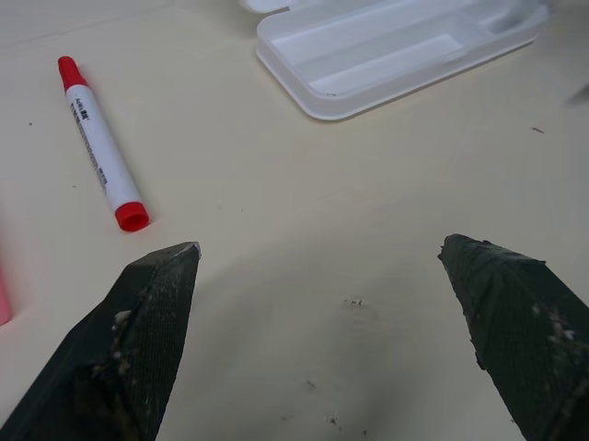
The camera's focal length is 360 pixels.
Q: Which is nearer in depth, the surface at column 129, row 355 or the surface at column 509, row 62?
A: The surface at column 129, row 355.
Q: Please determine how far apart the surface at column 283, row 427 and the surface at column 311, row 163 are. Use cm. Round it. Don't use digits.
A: Twelve centimetres.
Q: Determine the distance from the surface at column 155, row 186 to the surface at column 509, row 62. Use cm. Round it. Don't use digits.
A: Twenty-four centimetres.
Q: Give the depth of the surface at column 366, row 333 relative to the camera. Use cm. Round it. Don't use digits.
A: Fifteen centimetres.
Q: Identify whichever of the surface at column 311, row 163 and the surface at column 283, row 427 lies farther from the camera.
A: The surface at column 311, row 163.
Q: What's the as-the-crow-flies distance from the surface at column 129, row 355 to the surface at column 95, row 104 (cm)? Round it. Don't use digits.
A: Nineteen centimetres.
